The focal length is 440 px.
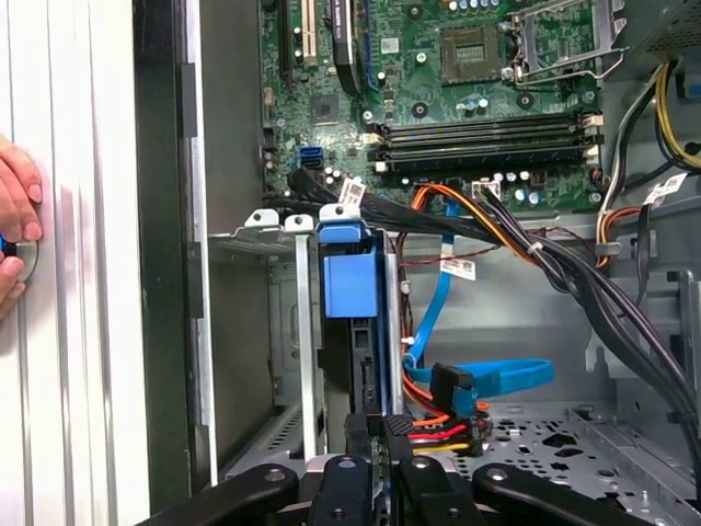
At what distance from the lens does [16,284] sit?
0.366 metres

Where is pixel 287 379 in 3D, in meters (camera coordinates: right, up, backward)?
(-0.047, -0.087, -0.339)

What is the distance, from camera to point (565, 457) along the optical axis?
0.815 feet

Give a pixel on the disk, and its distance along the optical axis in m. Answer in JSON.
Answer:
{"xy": [351, 285], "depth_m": 0.183}

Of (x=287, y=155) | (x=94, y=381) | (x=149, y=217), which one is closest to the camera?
(x=149, y=217)

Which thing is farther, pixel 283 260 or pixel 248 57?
pixel 283 260

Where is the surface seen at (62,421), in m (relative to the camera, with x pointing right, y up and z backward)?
(-0.248, -0.133, -0.374)

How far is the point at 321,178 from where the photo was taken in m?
0.322

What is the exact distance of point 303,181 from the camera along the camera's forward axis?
0.908 ft

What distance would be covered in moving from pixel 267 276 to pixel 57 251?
19.7cm

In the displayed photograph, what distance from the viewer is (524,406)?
325 mm

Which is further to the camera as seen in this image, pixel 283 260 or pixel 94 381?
pixel 94 381

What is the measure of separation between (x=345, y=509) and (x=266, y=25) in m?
0.350

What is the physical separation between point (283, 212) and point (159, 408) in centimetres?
17.4

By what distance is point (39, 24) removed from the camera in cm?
38.5

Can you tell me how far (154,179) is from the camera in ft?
0.584

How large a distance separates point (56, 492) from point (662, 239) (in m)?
0.496

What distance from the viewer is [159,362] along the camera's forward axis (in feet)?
0.578
